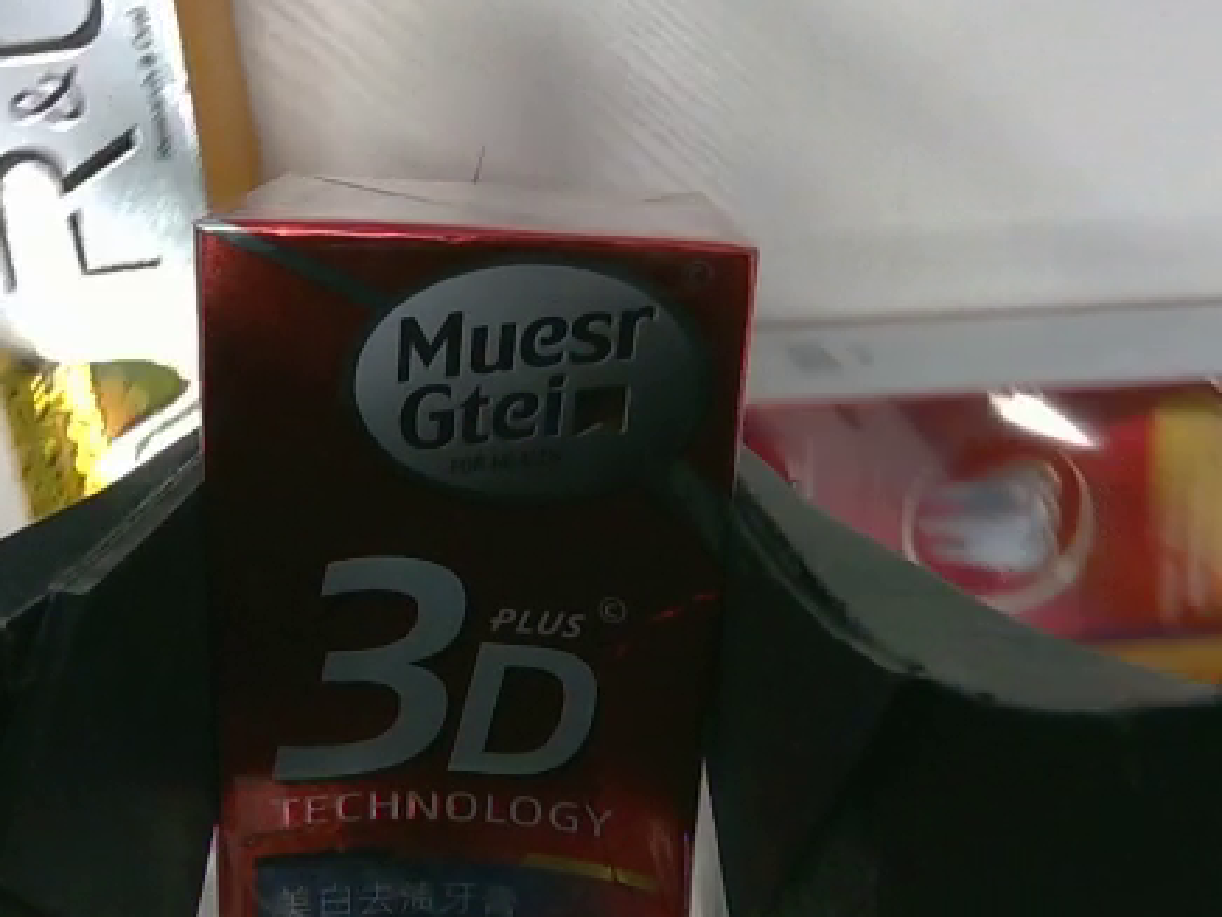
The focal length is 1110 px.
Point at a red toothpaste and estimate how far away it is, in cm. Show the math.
Position in the image: (469, 385)
Edge pixels: (217, 577), (716, 577)
Apparent size = 716 - 217 = 499 px
True size ≈ 5.1 cm
Depth = focal length * true size / apparent size = 1110 * 5.1 / 499 = 11.3 cm
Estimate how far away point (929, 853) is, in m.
0.062
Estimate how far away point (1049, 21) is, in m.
0.217
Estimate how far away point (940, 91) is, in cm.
22.0
